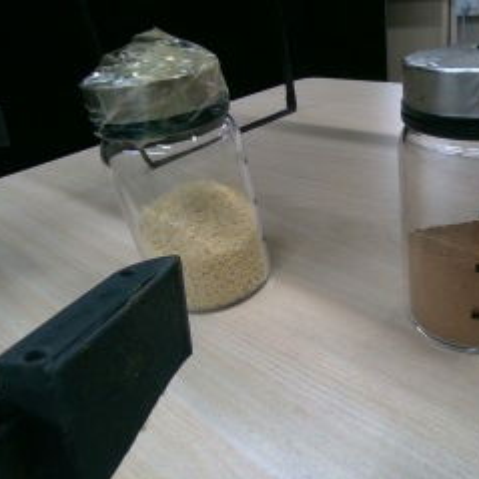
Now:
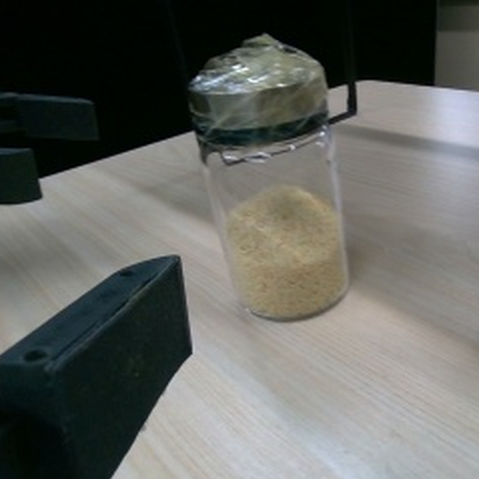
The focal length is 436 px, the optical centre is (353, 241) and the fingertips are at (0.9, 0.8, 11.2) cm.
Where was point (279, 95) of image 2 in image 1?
[167, 87]
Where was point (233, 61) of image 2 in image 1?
[126, 56]
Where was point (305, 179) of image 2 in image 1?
[212, 171]
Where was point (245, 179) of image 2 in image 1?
[152, 174]
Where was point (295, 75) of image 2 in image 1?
[184, 67]
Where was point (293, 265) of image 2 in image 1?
[205, 256]
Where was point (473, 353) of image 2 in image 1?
[382, 329]
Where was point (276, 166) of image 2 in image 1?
[176, 158]
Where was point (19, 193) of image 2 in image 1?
out of view
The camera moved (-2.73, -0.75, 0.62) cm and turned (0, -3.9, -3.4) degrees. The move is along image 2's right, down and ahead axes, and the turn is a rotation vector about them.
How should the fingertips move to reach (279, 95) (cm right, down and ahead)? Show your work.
In image 1: (167, 87)
Lens distortion: small
Without the rotation = (167, 87) rotated by (0, 3.9, 3.4) degrees = (210, 81)
Parallax in x = 210 - 279 = -69 px
Pixels from centre = 210 - 353 = -143 px
Depth = (focal length * move right - pixels from centre * move ahead) / parallax = (436 * (-2.73) - (-143) * 0.62) / (-69) = (-1190.28 - (-88.66)) / (-69) = -1101.62 / (-69) = 16.0 cm
Right of the camera = (x - centre x) * depth / focal length = (279 - 353) * 16.0 / 436 = -2.7 cm
Down from the camera = (y - centre y) * depth / focal length = (95 - 241) * 16.0 / 436 = -5.4 cm
Offset = (right, down, depth) - fingertips = (-2.7, -5.4, 16.0) - (0.9, 0.8, 11.2) = (-3.6, -6.2, 4.8) cm
If I closed now, would that point be between the fingertips? no
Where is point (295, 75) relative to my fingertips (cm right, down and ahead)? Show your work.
In image 1: (184, 67)
Lens distortion: small
Without the rotation = (184, 67) rotated by (0, 3.9, 3.4) degrees = (228, 62)
Parallax in x = 228 - 295 = -67 px
Pixels from centre = 228 - 353 = -125 px
Depth = (focal length * move right - pixels from centre * move ahead) / parallax = (436 * (-2.73) - (-125) * 0.62) / (-67) = (-1190.28 - (-77.5)) / (-67) = -1112.78 / (-67) = 16.6 cm
Right of the camera = (x - centre x) * depth / focal length = (295 - 353) * 16.6 / 436 = -2.2 cm
Down from the camera = (y - centre y) * depth / focal length = (75 - 241) * 16.6 / 436 = -6.3 cm
Offset = (right, down, depth) - fingertips = (-2.2, -6.3, 16.6) - (0.9, 0.8, 11.2) = (-3.1, -7.1, 5.4) cm
If I closed now, would that point be between the fingertips? no
